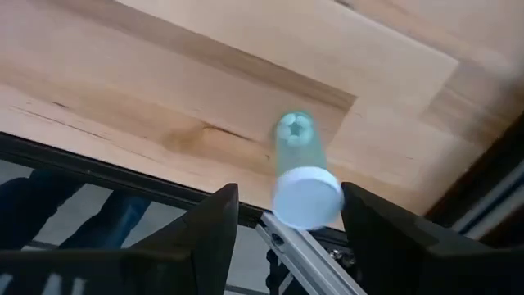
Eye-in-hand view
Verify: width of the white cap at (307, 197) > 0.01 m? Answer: yes
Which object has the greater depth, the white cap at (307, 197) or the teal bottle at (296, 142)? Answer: The teal bottle is further away.
